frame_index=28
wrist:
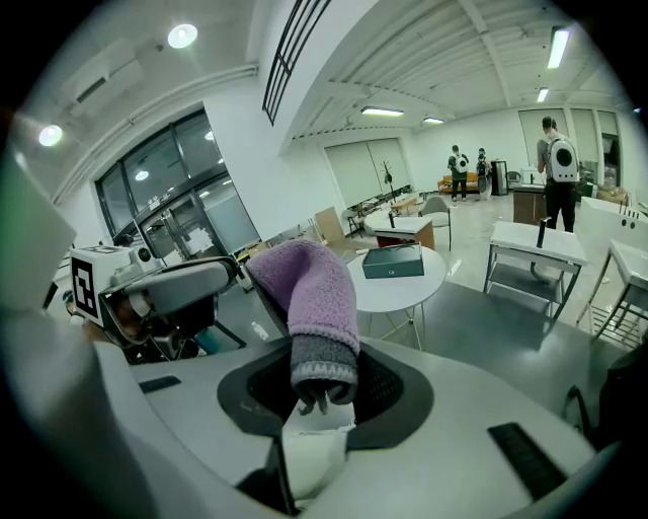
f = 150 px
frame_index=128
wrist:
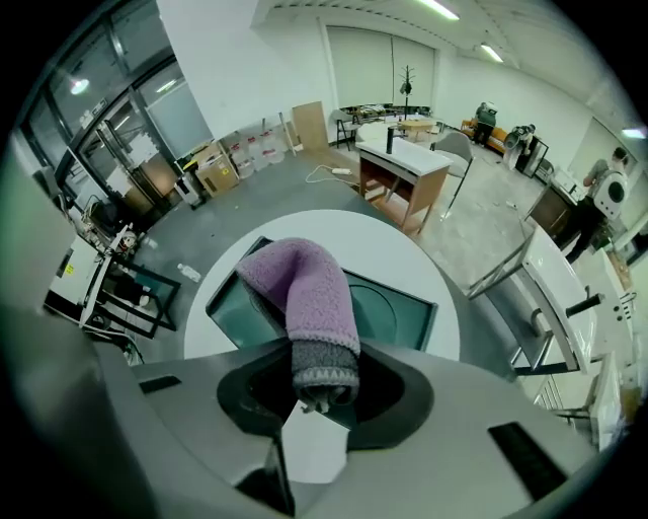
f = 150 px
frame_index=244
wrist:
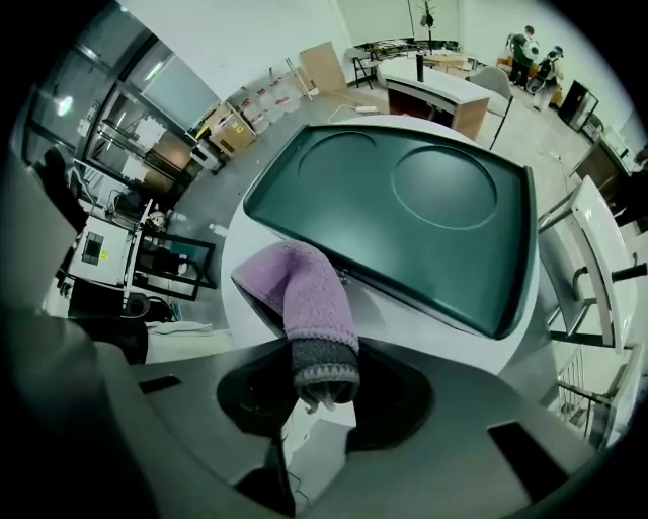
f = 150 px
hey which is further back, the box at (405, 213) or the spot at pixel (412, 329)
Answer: The spot at pixel (412, 329) lies farther out.
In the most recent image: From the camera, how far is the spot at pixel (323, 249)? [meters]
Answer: Depth: 0.11 m.
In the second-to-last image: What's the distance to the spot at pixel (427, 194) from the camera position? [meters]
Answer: It's roughly 0.92 m from the lens.
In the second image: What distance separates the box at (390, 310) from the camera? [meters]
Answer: 0.14 m or so.
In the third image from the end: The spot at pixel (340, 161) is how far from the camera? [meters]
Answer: I'd say 4.00 m.
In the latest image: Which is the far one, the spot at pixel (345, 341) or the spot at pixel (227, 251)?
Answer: The spot at pixel (227, 251), I'd say.
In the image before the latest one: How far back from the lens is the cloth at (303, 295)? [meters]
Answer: Its depth is about 0.09 m.
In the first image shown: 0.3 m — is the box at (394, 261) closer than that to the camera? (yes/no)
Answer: no
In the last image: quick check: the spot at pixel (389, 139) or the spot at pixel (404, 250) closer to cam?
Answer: That's the spot at pixel (404, 250).
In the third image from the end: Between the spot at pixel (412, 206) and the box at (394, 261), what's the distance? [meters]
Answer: Approximately 5.01 m.
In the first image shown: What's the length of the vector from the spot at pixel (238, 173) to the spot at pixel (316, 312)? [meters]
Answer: 4.01 m
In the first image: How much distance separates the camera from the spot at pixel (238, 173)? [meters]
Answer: It's roughly 2.91 m from the lens.
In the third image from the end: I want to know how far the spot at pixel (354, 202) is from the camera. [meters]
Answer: 4.46 m or so.
